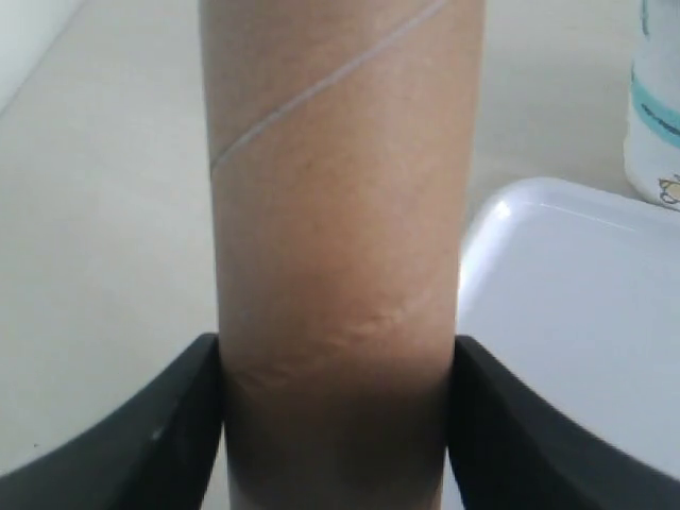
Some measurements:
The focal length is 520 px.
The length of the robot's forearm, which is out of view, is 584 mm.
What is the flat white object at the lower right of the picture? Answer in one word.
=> Tray
Could you figure out which of the surface at column 329, row 293 and the white tray located at column 575, row 307 is farther away?
=> The white tray located at column 575, row 307.
the empty cardboard tube located at column 340, row 213 vs the point located at column 653, row 118, which is further away
=> The point located at column 653, row 118.
the surface at column 508, row 409 vs the surface at column 641, row 299, which is further away
=> The surface at column 641, row 299.
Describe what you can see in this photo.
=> A brown cardboard tube with a diagonal seam stands upright between two dark gripper fingers. To its right is a white tray on a pale surface, and part of a white object with a teal band shows in the upper right corner.
Distance from the white tray located at column 575, row 307 to the point located at column 653, row 118?
=> ~9.2 centimetres.
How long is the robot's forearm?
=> 584 mm
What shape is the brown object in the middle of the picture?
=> It is a long cylinder.
